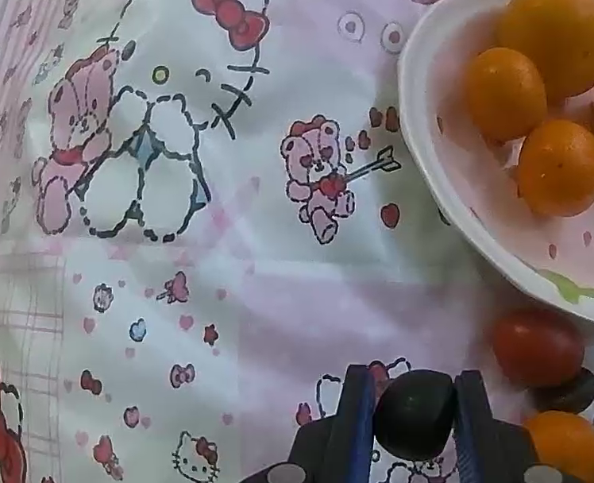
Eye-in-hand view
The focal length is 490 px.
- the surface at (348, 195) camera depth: 8in
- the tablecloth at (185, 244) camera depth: 7in
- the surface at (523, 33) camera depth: 8in
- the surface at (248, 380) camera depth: 7in
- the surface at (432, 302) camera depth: 8in
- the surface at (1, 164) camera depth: 8in
